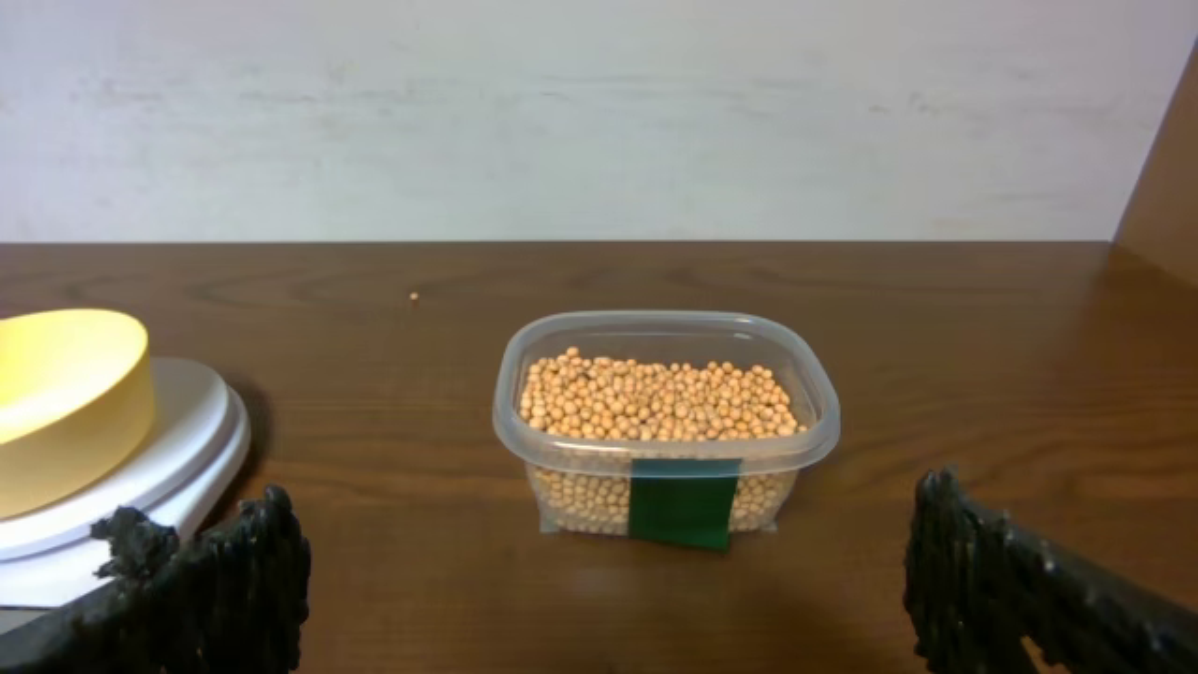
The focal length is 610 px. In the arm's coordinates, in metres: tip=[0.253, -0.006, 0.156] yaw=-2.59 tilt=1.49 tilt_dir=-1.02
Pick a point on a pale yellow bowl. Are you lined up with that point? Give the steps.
Pale yellow bowl: at (77, 382)
Spot straight below the gripper: below the image
Error right in the image ≈ -0.281 m
Error up in the image ≈ 0.202 m
Image right, in the arm's axes = (cos(yaw), sin(yaw)) = (cos(-2.59), sin(-2.59)) = (-0.852, -0.524)
Image up, in the arm's axes = (-sin(yaw), cos(yaw)) = (0.524, -0.852)
Move = error right * image right + error up * image up = -0.281 * (-0.852, -0.524) + 0.202 * (0.524, -0.852) = (0.345, -0.025) m
New position = tip + move = (0.253, -0.006) + (0.345, -0.025) = (0.598, -0.031) m
Length of the move = sqrt(0.345^2 + (-0.025)^2) = 0.346 m
Lined up (within 0.02 m)? 0.346 >= 0.02, so no
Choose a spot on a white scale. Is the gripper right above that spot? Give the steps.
White scale: at (176, 474)
Spot straight below the gripper: below the image
Error right in the image ≈ -0.203 m
Error up in the image ≈ 0.152 m
Image right, in the arm's axes = (cos(yaw), sin(yaw)) = (cos(-2.59), sin(-2.59)) = (-0.852, -0.524)
Image up, in the arm's axes = (-sin(yaw), cos(yaw)) = (0.524, -0.852)
Move = error right * image right + error up * image up = -0.203 * (-0.852, -0.524) + 0.152 * (0.524, -0.852) = (0.253, -0.023) m
New position = tip + move = (0.253, -0.006) + (0.253, -0.023) = (0.506, -0.029) m
Length of the move = sqrt(0.253^2 + (-0.023)^2) = 0.254 m
Lined up (within 0.02 m)? 0.254 >= 0.02, so no
